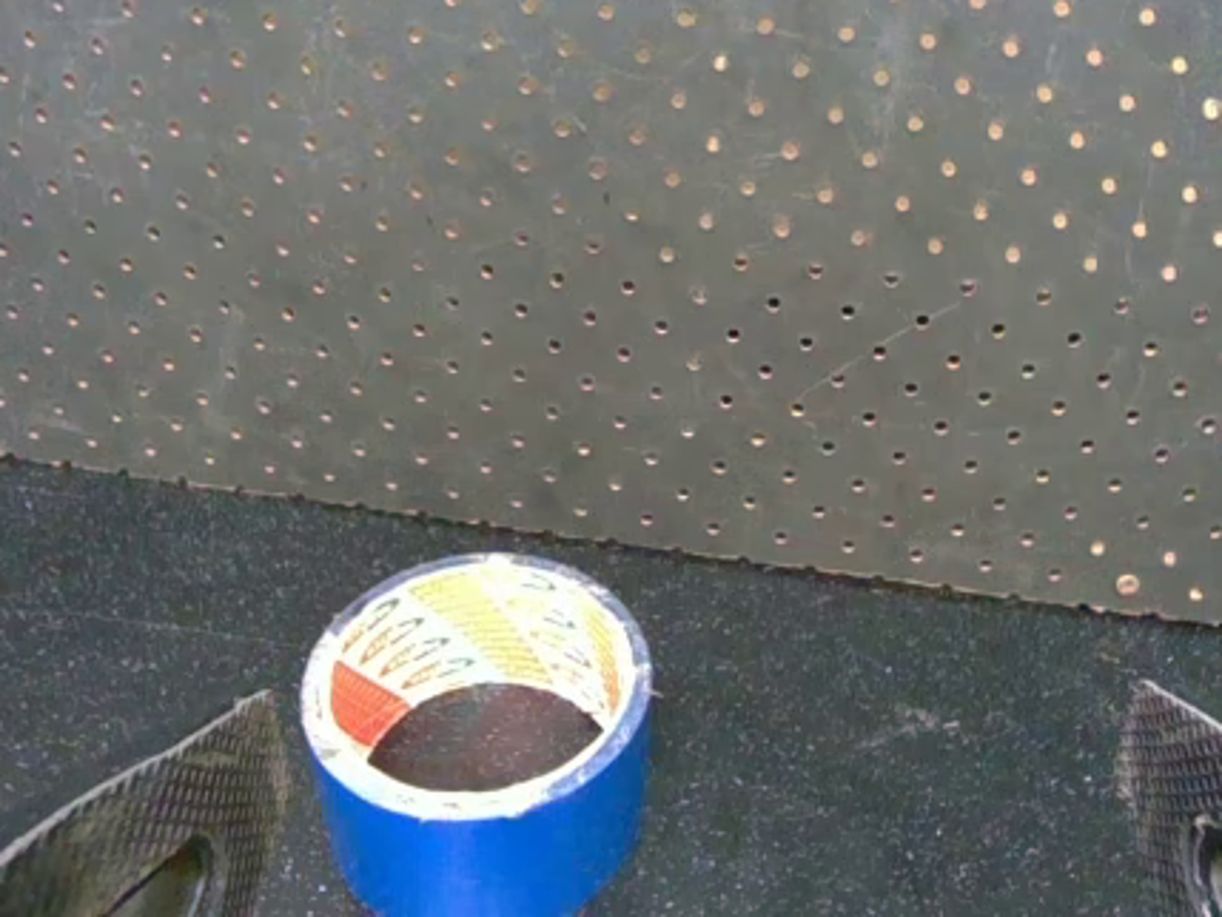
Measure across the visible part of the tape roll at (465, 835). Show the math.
Actual size ≈ 8.4 cm
Edge pixels: (309, 738), (648, 732)
Size in the image = √((648 - 309)² + (738 - 732)²) = 339 px
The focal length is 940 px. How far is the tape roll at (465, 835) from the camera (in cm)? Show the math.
Depth = focal length × actual size / size in the image = 940 × 8.4 / 339 = 23.3 cm
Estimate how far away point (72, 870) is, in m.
0.065
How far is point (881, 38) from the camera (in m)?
0.286
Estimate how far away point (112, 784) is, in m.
0.074
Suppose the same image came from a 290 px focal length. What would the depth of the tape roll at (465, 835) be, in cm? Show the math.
Depth = focal length × actual size / size in the image = 290 × 8.4 / 339 = 7.2 cm
